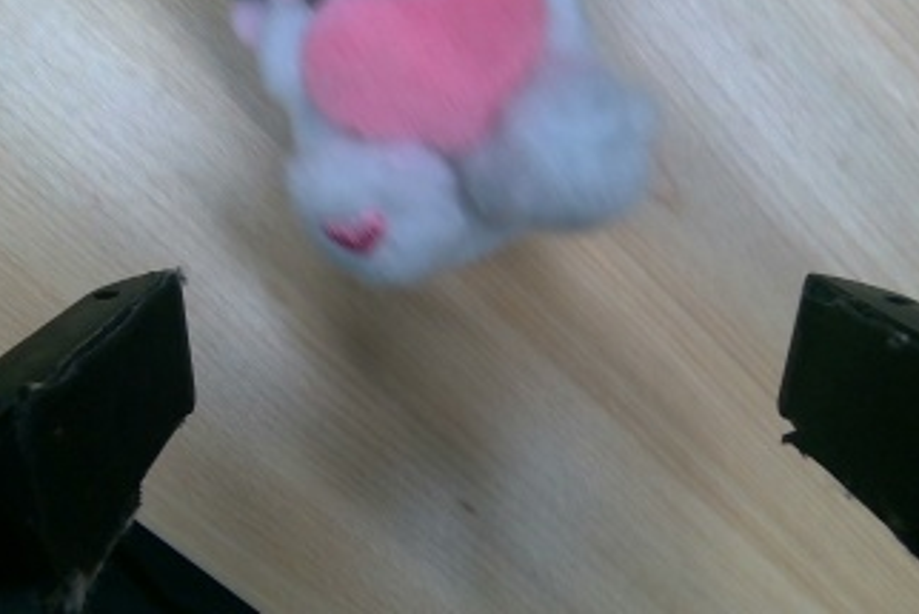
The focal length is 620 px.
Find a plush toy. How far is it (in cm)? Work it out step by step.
Position in the image: (440, 101)
Edge pixels: (288, 114), (582, 10)
Span in pixels = sqrt((582 - 288)^2 + (114 - 10)^2) = 312 px
True span ≈ 4.1 cm
Depth = focal length * true span / span in pixels = 620 * 4.1 / 312 = 8.1 cm
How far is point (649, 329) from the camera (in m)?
0.134
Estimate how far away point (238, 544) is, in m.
0.143
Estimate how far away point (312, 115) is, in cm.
8.4
